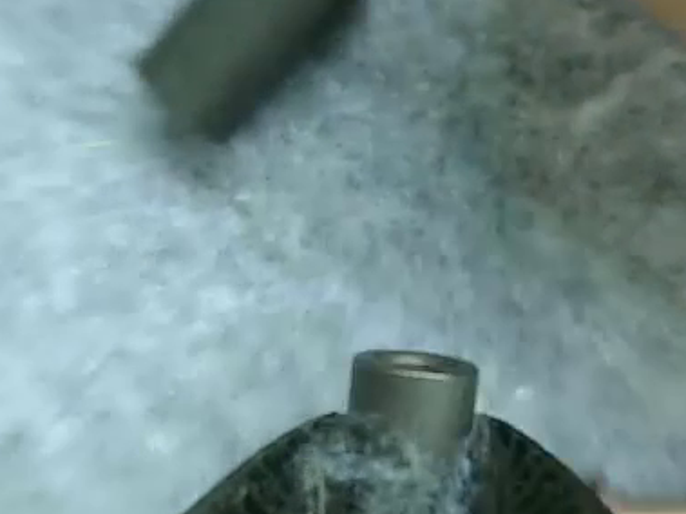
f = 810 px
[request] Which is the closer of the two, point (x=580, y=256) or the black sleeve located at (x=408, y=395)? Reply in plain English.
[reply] I'd say the black sleeve located at (x=408, y=395).
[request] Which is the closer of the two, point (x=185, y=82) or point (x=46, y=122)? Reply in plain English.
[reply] I'd say point (x=185, y=82).
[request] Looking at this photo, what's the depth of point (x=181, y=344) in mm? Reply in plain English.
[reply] It's 146mm away.
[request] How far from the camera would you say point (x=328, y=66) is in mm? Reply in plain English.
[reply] It's about 133mm away.
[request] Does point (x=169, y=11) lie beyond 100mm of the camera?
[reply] Yes
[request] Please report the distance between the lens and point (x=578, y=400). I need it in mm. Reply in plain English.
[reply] I'd estimate 130mm.
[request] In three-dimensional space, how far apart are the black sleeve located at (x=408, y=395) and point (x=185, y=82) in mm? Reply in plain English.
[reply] Looks like 56mm.
